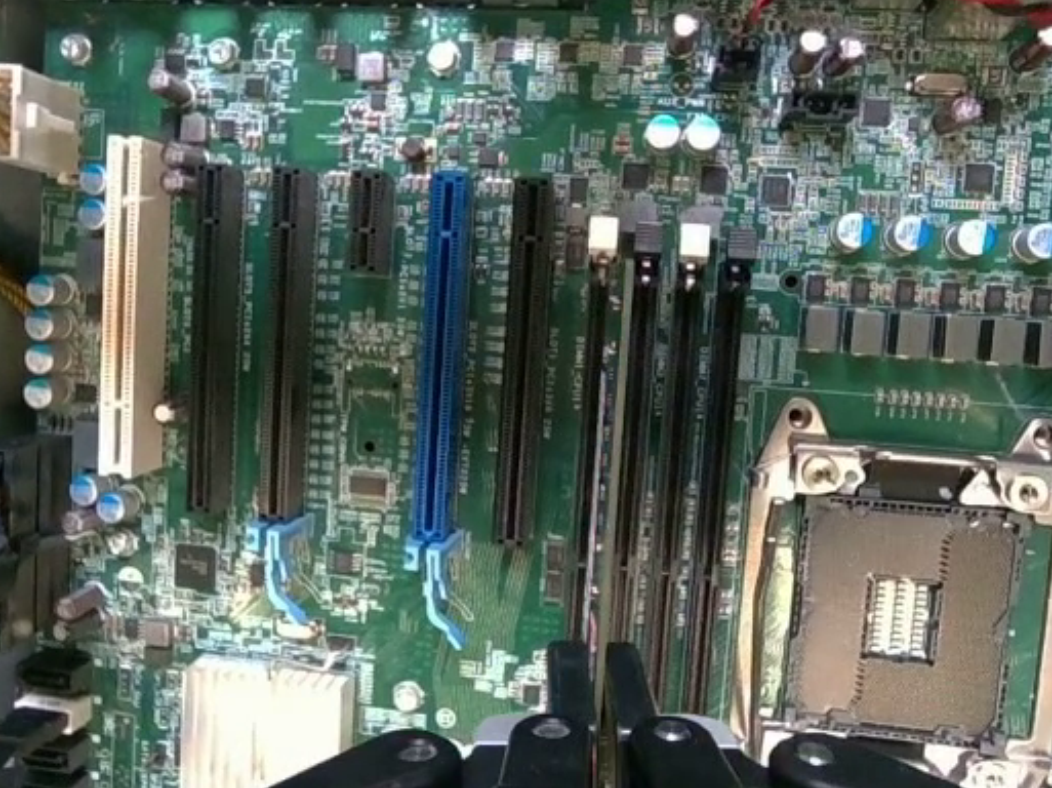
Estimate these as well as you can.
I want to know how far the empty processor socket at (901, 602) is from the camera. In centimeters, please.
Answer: 19.6
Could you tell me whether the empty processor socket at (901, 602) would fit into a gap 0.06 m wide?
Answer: Yes.
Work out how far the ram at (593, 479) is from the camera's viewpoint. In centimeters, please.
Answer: 20.3
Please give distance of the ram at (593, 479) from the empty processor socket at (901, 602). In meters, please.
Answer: 0.081
